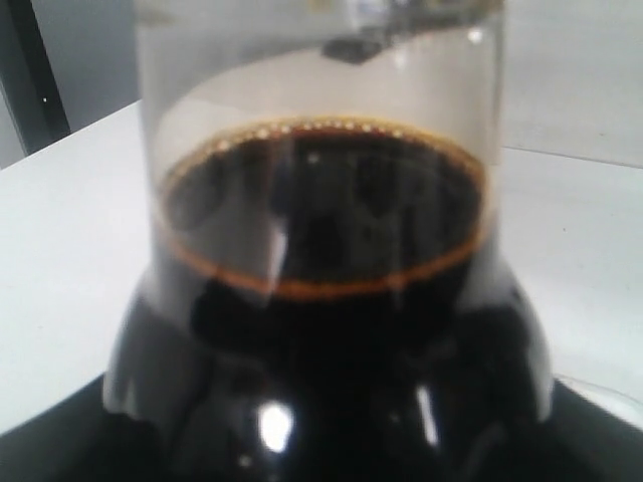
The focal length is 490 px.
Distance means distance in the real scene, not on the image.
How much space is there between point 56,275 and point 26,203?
12.9 cm

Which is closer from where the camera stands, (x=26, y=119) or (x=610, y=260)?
(x=610, y=260)

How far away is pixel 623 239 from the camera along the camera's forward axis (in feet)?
1.237

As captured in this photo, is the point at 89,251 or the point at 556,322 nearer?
the point at 556,322

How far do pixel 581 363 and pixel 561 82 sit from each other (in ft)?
1.426

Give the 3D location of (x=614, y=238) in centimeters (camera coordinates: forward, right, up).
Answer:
(37.7, 22.2, -1.5)

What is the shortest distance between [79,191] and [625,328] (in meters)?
0.451

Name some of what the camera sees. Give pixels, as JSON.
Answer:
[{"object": "bottle", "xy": [323, 300]}]

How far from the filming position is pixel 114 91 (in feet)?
3.236

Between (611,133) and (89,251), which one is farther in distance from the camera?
(611,133)

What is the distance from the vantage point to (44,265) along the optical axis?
37.3 cm

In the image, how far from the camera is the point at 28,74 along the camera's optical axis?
2.862ft

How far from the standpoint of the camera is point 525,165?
48.2cm

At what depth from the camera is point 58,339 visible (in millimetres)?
306

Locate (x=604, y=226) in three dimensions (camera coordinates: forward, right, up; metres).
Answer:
(0.391, 0.222, -0.006)

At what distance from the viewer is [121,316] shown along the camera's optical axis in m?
0.322

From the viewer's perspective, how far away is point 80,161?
1.712 feet

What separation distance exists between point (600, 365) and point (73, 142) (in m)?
0.542
